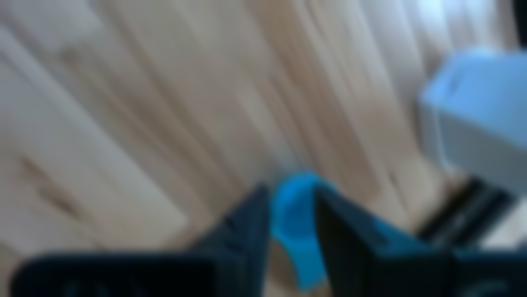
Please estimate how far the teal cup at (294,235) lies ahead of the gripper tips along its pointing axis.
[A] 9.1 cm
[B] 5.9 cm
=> [A]
